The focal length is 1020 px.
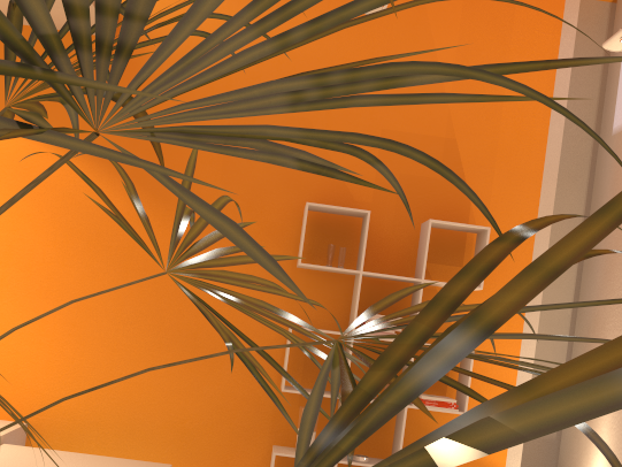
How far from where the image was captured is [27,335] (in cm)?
670

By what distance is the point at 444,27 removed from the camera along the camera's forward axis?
6975 millimetres

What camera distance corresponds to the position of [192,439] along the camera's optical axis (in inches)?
263

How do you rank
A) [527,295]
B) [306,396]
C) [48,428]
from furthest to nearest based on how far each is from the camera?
1. [48,428]
2. [306,396]
3. [527,295]

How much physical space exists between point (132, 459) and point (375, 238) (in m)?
2.18

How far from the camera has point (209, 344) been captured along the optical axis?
22.1ft

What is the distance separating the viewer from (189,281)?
230 centimetres

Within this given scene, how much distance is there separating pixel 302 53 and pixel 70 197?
1.82 meters

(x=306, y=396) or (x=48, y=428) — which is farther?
(x=48, y=428)

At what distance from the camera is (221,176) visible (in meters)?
6.83

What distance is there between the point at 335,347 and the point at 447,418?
5222 mm

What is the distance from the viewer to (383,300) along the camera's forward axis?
1816mm

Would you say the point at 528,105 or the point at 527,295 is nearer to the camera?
the point at 527,295

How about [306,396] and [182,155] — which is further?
[182,155]

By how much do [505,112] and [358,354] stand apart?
5721 mm

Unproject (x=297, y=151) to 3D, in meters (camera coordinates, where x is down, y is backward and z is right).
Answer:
(-0.12, -1.47, -0.02)

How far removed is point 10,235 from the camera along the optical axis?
22.1 feet

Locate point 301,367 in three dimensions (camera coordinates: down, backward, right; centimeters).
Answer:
(89, -676, -6)

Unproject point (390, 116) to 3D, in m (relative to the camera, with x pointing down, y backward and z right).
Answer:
(-0.78, -6.91, 0.53)

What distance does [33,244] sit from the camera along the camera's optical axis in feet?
22.1

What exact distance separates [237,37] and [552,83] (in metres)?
6.25

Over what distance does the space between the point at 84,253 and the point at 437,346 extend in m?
6.17

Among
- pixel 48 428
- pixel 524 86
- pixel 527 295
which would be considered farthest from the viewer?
pixel 48 428
